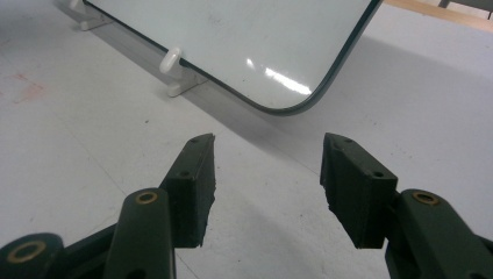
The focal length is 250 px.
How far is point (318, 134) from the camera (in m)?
0.19
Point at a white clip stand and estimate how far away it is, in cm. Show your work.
Position in the image: (184, 78)
Opposite edges: (169, 50), (188, 89)
Size in pixels = sqrt((188 - 169)**2 + (89 - 50)**2) = 43 px
Actual size ~ 3.5 cm
Depth = focal length * actual size / size in pixels = 250 * 3.5 / 43 = 20.3 cm
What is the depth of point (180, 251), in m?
0.13
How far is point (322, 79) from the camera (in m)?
0.15
